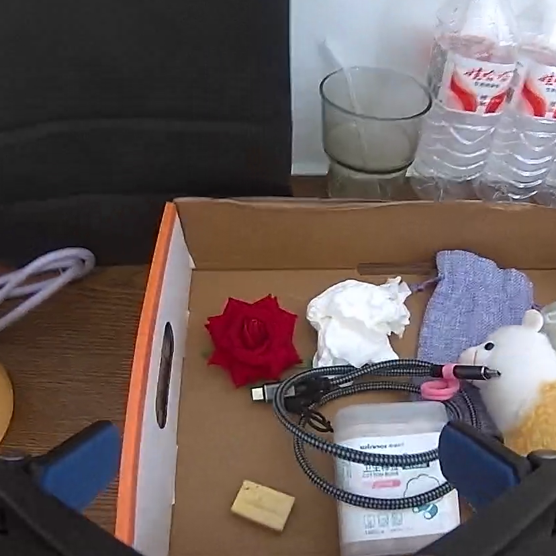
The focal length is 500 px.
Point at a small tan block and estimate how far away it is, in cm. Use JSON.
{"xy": [262, 505], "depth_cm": 26.2}
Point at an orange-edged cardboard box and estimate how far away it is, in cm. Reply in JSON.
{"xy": [149, 336], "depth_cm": 26.4}
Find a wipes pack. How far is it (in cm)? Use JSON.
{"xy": [391, 477], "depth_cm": 24.1}
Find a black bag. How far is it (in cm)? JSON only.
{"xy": [95, 54], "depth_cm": 25.4}
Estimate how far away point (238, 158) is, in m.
0.314
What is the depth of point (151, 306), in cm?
27.1
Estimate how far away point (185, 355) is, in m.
0.333
